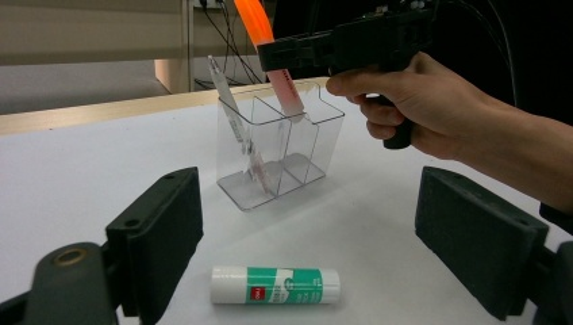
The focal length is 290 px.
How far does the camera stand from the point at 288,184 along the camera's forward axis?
32.2 cm

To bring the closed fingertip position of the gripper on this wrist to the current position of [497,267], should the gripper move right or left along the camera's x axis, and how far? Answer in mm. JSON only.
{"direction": "right", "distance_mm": 40}

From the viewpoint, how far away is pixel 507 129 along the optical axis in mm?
198

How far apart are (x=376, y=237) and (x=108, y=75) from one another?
7.885ft

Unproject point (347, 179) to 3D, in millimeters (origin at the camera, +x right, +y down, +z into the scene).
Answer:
(78, 21, 375)

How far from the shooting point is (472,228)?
0.246 ft

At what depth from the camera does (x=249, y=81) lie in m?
2.06

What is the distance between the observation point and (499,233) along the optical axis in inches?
2.67

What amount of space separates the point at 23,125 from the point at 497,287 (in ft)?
1.71

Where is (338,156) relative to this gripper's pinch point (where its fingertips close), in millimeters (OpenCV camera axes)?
(64, -16, 305)

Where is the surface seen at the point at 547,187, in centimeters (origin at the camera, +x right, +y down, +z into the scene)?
(18.4, 1.7, 20.5)

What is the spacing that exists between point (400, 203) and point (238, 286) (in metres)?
0.23

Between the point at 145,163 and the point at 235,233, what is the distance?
0.480 ft

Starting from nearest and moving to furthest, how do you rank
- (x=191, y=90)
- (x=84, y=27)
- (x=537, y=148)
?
(x=537, y=148), (x=84, y=27), (x=191, y=90)

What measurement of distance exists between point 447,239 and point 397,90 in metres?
0.15

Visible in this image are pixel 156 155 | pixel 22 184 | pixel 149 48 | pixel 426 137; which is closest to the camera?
pixel 426 137

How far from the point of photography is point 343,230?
0.986ft

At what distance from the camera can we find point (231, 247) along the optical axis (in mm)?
264

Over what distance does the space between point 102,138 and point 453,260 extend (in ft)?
1.30

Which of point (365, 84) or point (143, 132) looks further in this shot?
point (143, 132)

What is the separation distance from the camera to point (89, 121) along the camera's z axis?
42.3cm

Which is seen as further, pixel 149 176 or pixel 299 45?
pixel 149 176

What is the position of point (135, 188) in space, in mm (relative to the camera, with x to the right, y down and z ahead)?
(-156, 27, 302)

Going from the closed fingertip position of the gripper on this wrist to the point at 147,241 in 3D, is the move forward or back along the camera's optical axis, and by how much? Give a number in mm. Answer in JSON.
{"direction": "back", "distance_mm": 47}

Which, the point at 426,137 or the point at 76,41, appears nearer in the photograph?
the point at 426,137

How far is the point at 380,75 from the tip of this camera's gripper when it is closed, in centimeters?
14.3

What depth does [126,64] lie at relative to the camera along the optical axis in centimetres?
235.6
